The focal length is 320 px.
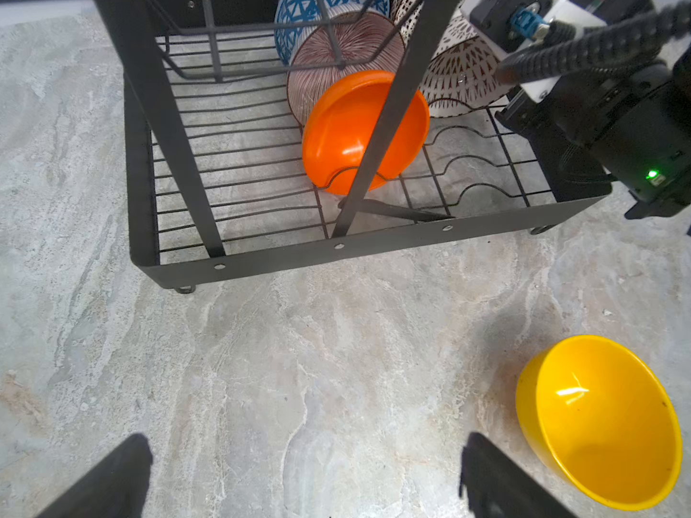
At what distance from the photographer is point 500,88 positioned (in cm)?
37.3

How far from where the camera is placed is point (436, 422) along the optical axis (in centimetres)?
29.0

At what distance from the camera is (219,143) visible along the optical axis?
13.12 inches

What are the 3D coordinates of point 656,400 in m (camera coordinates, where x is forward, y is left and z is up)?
(0.280, -0.238, -0.103)

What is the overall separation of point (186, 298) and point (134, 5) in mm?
237

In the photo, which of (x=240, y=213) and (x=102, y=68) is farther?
(x=102, y=68)

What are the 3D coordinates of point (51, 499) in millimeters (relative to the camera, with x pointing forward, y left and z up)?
(209, 218, -166)

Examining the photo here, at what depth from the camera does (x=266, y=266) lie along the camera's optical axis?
264 mm

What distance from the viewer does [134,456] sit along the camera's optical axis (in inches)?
3.04

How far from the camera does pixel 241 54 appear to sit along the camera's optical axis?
0.375m

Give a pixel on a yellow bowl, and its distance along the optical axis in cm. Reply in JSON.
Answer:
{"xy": [600, 419], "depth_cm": 30.1}

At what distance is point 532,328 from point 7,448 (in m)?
0.462

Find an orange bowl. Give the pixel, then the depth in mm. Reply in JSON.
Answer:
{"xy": [346, 130], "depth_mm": 295}

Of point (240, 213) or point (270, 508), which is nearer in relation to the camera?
point (270, 508)

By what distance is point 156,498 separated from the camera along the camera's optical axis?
0.738 ft

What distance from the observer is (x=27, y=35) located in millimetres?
330

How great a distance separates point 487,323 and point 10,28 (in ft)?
1.979

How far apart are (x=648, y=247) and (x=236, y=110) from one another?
48.2 cm

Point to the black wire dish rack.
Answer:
[391,241]

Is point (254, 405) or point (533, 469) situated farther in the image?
point (533, 469)
